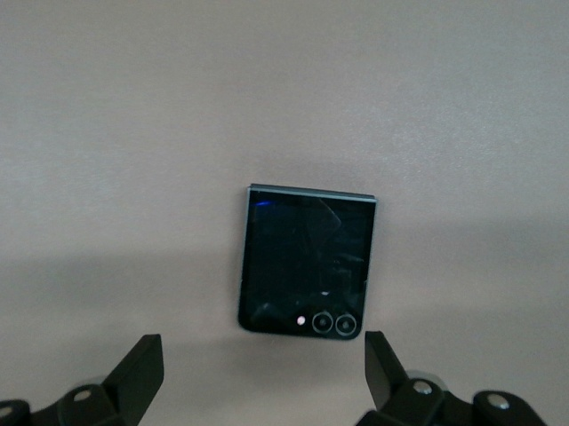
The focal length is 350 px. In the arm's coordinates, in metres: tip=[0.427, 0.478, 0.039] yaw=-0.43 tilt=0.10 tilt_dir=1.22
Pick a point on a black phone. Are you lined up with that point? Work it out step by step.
Black phone: pixel (307, 252)
Spot straight below the gripper: (266, 323)
Offset right in the picture ~ 0.022 m
Offset up in the picture ~ 0.039 m
Picture right, in the arm's axes = (cos(yaw), sin(yaw)) = (cos(-0.43), sin(-0.43)) = (0.909, -0.417)
Picture up, in the arm's axes = (-sin(yaw), cos(yaw)) = (0.417, 0.909)
Move = offset right * picture right + offset up * picture up = 0.022 * (0.909, -0.417) + 0.039 * (0.417, 0.909) = (0.036, 0.026) m
Goal = tip + move = (0.427, 0.478) + (0.036, 0.026) = (0.463, 0.504) m
Distance to move = sqrt(0.036**2 + 0.026**2) = 0.044 m
Lined up (within 0.02 m)? 0.044 >= 0.02, so no
